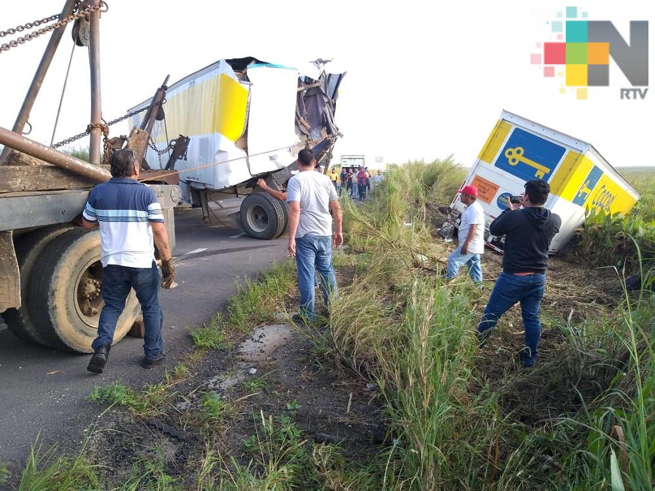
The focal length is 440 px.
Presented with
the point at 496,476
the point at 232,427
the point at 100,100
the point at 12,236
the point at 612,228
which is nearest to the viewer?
the point at 496,476

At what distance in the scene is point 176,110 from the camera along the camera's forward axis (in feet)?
30.5

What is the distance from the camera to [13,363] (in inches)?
139

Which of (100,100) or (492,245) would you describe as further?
(492,245)

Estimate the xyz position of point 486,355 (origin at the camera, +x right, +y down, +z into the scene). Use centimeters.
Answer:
(127, 88, 354)

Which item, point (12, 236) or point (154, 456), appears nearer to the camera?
point (154, 456)

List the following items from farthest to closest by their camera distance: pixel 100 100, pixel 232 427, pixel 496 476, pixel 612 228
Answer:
pixel 612 228
pixel 100 100
pixel 232 427
pixel 496 476

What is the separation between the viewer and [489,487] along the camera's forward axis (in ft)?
6.51

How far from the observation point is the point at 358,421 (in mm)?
2695

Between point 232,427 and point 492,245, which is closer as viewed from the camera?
point 232,427

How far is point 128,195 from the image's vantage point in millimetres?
3273

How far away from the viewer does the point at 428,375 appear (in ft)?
8.12

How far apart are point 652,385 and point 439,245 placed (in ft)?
19.2

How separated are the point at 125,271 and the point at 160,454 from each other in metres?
1.46

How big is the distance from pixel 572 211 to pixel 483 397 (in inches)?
234

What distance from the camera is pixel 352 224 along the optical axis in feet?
26.6

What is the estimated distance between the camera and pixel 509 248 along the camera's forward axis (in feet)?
12.0

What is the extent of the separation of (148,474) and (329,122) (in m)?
9.19

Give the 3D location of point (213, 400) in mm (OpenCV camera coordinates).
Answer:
(-728, 991, 2820)

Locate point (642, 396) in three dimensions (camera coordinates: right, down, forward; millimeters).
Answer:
(1261, 605, 1775)

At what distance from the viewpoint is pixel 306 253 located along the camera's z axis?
166 inches

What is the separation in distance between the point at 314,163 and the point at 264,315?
1.58 meters

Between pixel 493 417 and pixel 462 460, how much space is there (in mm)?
336
